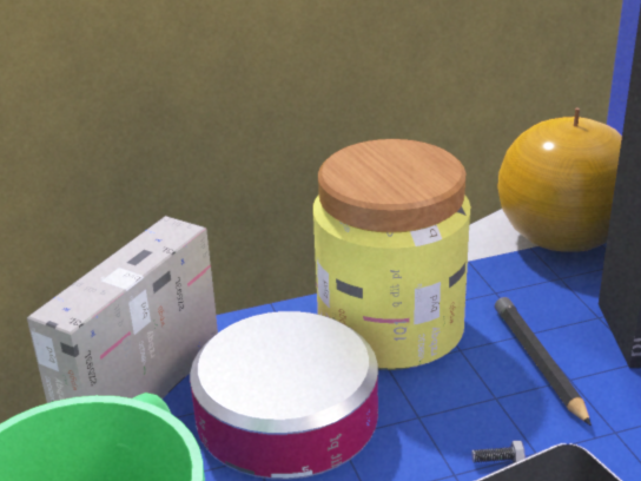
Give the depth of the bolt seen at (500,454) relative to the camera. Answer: 17.1in.
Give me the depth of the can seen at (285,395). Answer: 16.9in.
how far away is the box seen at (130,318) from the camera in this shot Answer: 17.5in.
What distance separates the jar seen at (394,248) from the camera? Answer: 17.8in.
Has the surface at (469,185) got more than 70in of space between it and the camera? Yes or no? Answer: No.
